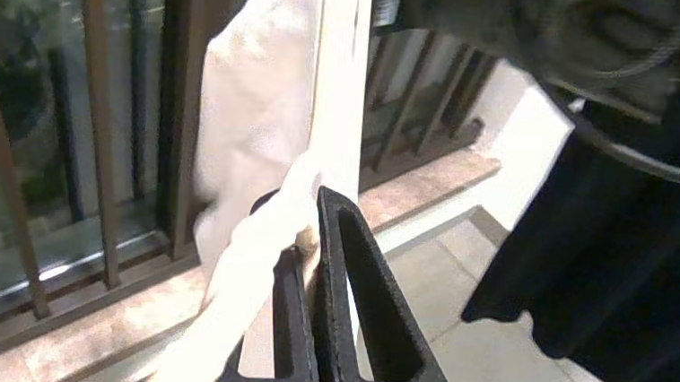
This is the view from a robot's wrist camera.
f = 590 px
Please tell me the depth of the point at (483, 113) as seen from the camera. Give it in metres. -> 1.486
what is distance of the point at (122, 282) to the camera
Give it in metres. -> 0.976
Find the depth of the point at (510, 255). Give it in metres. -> 0.824
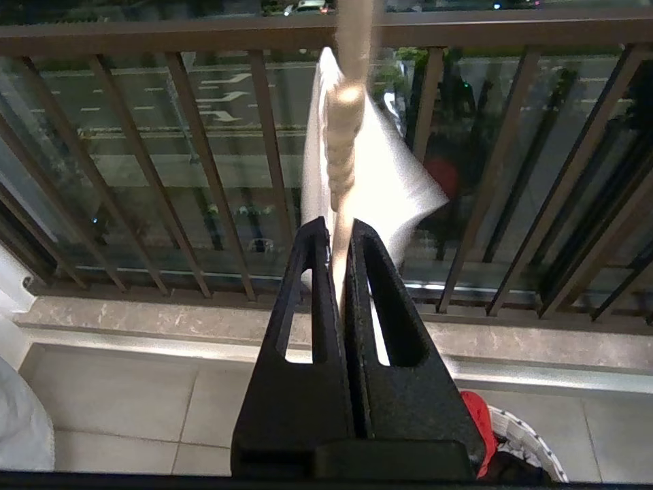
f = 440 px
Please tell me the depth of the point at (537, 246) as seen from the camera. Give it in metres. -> 0.982
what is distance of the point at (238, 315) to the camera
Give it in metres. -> 1.202
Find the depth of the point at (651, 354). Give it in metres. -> 1.123
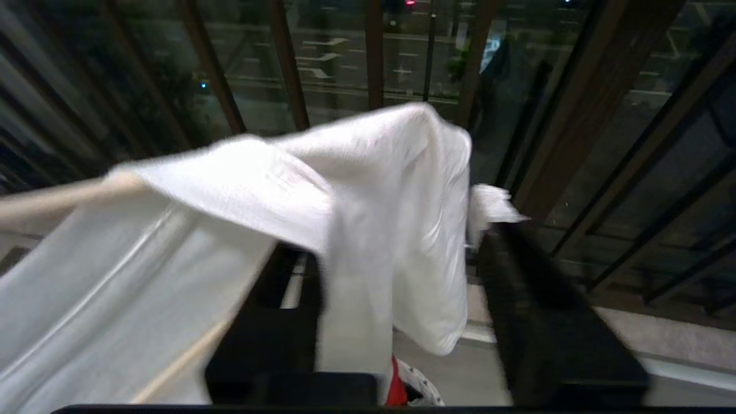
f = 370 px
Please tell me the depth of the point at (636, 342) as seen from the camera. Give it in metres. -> 0.798
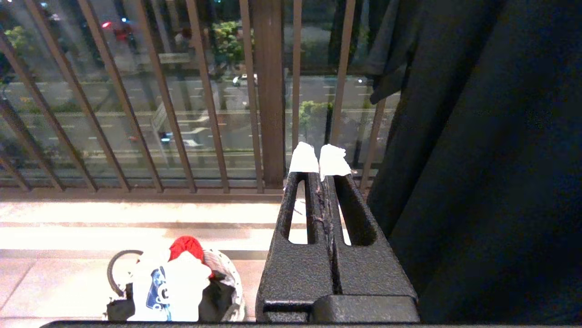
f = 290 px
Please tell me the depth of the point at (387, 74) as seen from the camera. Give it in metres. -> 0.810
